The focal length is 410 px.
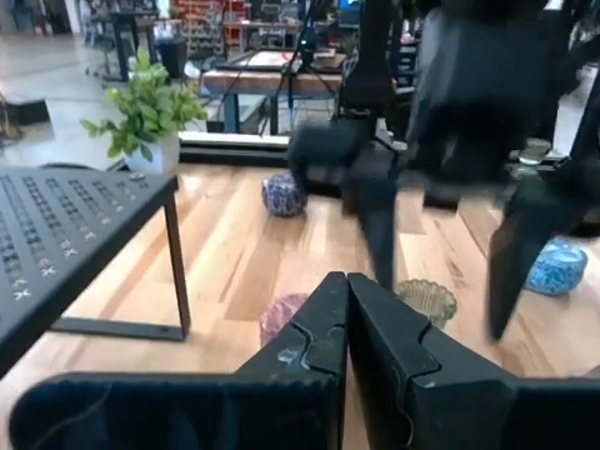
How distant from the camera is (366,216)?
0.755 ft

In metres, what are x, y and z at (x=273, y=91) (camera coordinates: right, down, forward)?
(-0.106, -0.531, 1.623)

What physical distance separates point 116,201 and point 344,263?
0.847 feet

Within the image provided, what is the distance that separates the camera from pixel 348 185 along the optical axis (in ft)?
0.763

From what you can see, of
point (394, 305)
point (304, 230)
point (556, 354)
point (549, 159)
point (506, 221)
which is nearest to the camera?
point (394, 305)

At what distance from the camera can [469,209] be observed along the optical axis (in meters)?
0.566

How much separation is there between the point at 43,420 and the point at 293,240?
17.63 inches

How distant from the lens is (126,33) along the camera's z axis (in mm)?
4434

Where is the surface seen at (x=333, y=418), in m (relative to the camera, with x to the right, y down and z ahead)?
(0.003, 0.018, 0.038)

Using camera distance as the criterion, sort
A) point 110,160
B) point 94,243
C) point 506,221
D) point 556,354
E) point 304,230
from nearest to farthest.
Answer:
point 94,243 → point 506,221 → point 556,354 → point 304,230 → point 110,160

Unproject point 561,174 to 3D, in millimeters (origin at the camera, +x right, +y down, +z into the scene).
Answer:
(146, -28, 221)

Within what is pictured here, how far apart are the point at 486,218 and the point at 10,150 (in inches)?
143.90

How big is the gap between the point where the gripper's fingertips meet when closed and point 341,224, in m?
0.416

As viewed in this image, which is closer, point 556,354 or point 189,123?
point 556,354

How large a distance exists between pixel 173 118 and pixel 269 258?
27.9 cm

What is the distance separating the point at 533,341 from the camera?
0.338 metres

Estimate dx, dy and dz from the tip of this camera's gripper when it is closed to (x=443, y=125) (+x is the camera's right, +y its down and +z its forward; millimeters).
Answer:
(62, -72, 102)

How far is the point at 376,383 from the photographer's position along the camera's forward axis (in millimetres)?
75

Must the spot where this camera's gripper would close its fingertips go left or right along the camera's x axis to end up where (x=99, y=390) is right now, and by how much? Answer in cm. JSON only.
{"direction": "left", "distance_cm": 3.0}

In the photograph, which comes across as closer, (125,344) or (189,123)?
(125,344)

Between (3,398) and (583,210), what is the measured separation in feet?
1.267

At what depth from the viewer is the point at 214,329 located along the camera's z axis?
0.347 m

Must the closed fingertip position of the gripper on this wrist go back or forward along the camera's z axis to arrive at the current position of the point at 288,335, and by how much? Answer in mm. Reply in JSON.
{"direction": "back", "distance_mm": 39}

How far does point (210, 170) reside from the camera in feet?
2.232

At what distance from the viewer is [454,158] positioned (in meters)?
0.220

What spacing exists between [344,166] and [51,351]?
27.3 cm

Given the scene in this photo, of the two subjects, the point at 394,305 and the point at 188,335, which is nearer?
the point at 394,305
